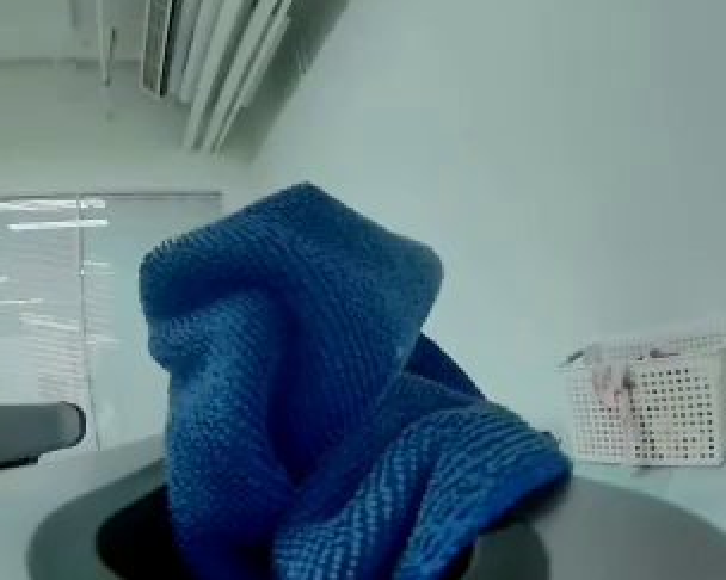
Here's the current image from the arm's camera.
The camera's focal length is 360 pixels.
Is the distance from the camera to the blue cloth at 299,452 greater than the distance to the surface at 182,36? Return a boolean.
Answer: false
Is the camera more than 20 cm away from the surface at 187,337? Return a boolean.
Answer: false
